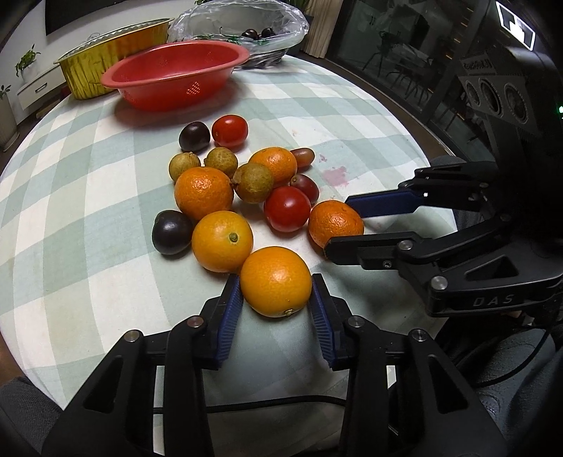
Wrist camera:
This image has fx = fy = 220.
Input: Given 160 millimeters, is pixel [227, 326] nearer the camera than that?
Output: Yes.
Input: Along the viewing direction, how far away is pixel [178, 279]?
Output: ~124 millimeters.
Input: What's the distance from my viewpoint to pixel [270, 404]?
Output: ~93 millimeters.
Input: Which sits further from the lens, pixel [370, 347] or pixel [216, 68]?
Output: Pixel [216, 68].
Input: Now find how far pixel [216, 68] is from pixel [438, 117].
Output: ~2276 millimeters.
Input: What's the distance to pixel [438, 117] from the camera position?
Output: ~1458 millimeters.
